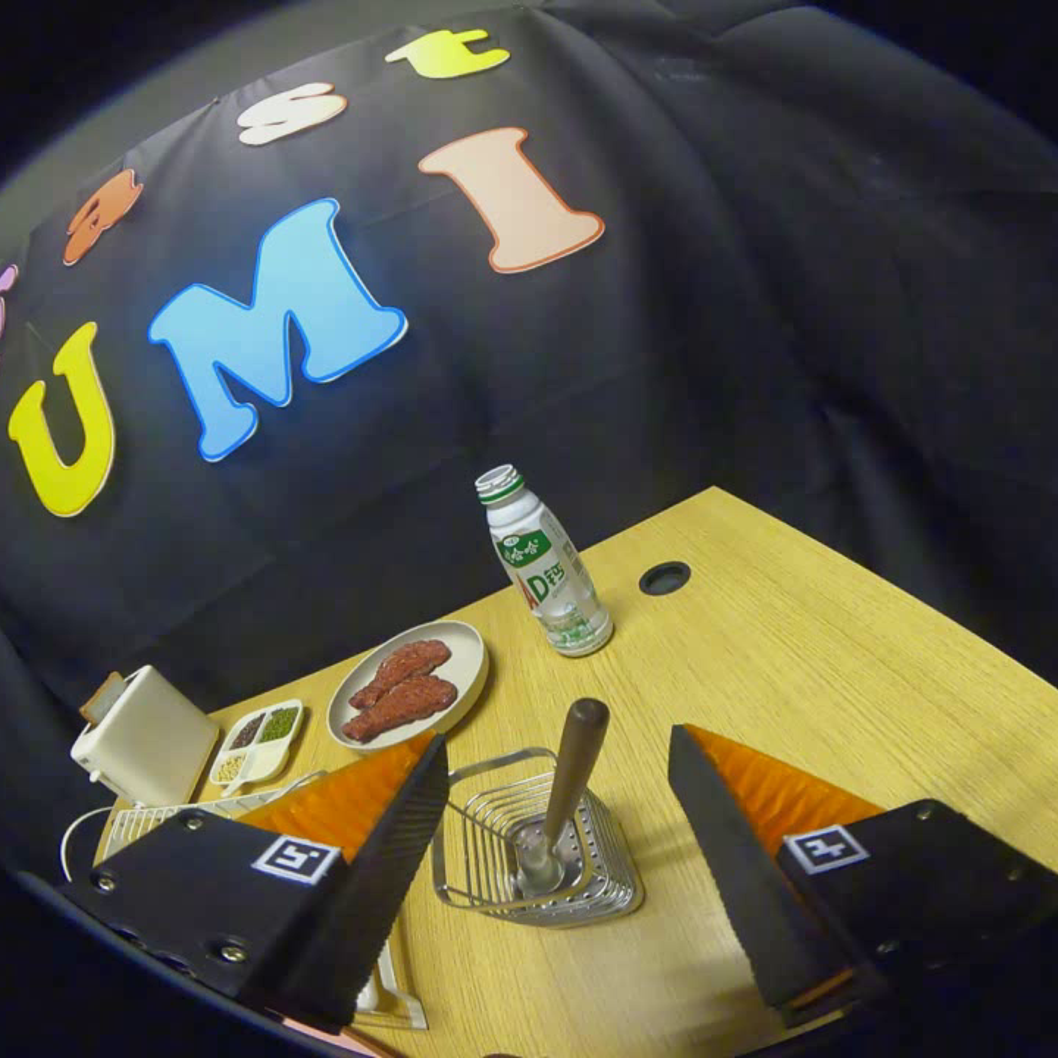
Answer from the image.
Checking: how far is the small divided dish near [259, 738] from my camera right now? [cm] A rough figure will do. 48 cm
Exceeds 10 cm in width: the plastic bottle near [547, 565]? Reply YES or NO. NO
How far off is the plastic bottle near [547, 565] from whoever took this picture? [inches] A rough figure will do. 16 in
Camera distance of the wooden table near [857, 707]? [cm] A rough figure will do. 25 cm
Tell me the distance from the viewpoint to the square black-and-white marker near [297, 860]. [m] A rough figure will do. 0.06 m
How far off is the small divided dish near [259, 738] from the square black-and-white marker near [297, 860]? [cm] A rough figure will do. 59 cm
